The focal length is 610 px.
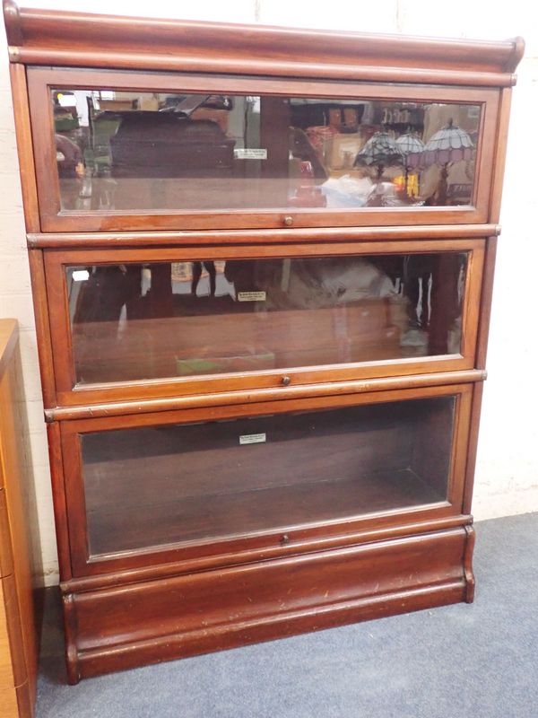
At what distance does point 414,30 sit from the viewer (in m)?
1.76

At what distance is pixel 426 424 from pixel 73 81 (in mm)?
1264

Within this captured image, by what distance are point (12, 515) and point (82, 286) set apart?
1.68 ft

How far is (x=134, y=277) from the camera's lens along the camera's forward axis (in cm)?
140

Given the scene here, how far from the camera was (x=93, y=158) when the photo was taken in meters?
1.31

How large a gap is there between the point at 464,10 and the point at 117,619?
1943 millimetres

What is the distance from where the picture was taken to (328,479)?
1874 millimetres

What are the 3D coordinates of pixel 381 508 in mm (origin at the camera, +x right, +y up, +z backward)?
(315, -418, -1697)

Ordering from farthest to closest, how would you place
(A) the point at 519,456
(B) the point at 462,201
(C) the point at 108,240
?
(A) the point at 519,456 > (B) the point at 462,201 > (C) the point at 108,240

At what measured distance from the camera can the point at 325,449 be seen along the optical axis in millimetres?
1874

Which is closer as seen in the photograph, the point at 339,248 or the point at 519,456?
the point at 339,248

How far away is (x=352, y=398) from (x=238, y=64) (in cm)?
81

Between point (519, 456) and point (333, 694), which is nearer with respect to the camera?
point (333, 694)

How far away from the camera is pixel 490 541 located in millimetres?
2074

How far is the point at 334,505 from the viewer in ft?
5.65

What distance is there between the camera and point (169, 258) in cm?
132

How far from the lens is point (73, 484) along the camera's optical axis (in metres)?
1.39

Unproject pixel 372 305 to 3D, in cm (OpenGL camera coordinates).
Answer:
(29, 15, -168)

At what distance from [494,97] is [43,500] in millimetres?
1611

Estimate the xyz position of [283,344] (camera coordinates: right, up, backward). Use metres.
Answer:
(0.04, 0.04, -1.60)

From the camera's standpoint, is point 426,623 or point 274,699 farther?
point 426,623

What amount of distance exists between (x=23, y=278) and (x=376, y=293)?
0.95m

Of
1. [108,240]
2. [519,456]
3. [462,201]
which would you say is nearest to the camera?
[108,240]
